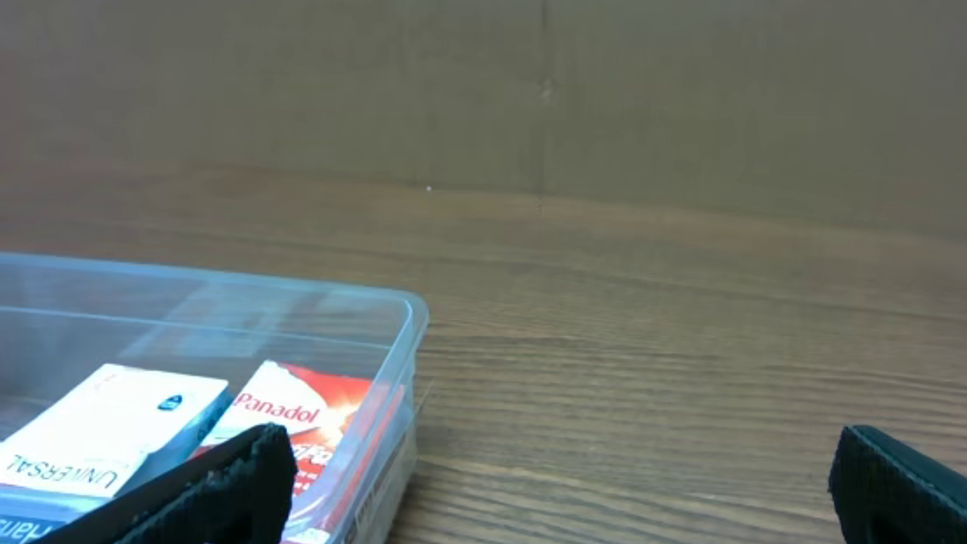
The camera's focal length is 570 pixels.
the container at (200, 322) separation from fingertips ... 10.9 inches
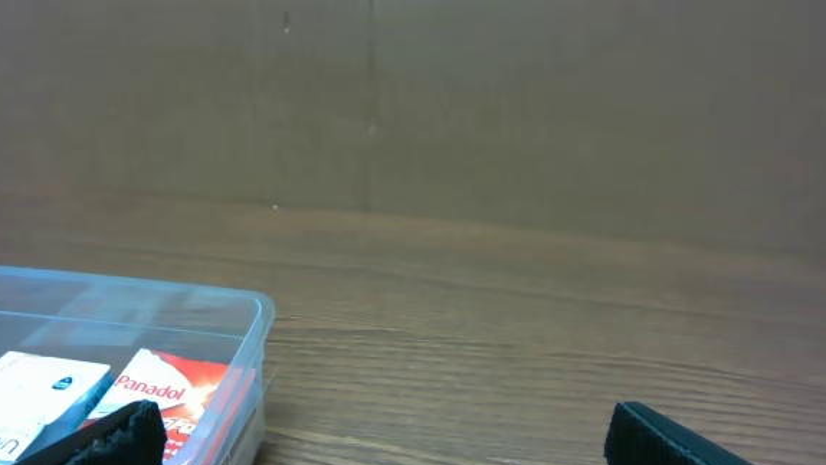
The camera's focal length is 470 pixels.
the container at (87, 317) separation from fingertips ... 11.0 inches
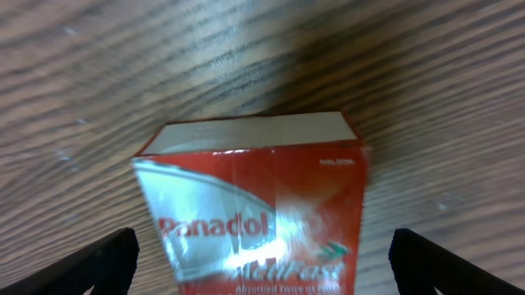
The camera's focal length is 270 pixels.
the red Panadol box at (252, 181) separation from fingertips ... 1.0 inches
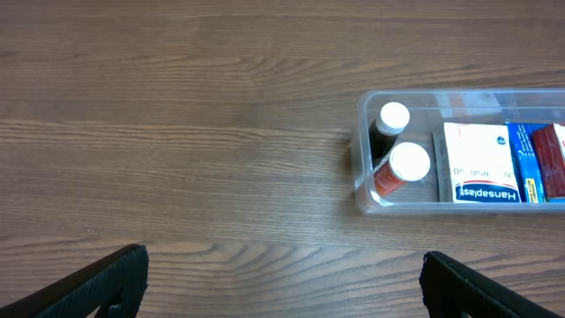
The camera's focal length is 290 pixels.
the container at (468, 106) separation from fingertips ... 13.6 inches
